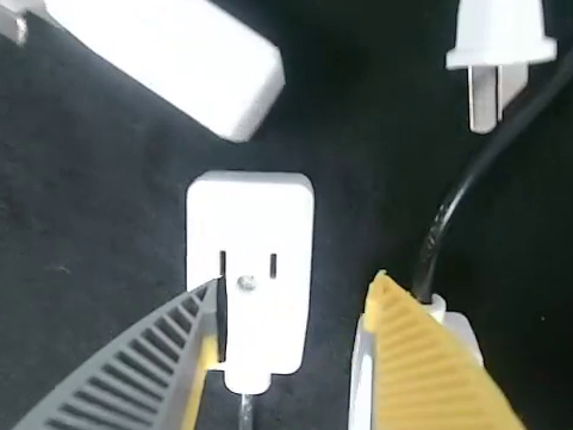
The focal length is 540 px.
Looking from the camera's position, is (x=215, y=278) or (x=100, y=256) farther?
(x=100, y=256)

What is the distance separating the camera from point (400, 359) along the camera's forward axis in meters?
0.103

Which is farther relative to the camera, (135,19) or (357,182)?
(357,182)

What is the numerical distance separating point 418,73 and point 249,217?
55 millimetres

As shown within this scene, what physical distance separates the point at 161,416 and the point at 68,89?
0.092 metres

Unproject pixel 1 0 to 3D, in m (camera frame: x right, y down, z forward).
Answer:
(-0.064, -0.048, 0.118)

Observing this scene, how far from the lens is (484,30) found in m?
0.117

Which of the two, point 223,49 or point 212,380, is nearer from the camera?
point 223,49

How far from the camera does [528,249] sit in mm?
146

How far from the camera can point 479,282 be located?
5.88 inches

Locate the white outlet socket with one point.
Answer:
(248, 266)

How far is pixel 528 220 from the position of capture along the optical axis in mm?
144

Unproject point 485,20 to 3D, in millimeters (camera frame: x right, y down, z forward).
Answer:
(42, -41, 117)

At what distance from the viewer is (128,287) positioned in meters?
0.154

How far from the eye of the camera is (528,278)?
148 mm

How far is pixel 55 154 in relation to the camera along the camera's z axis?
0.472 ft

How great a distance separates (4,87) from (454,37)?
116 millimetres

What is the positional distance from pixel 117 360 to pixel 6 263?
7.7cm
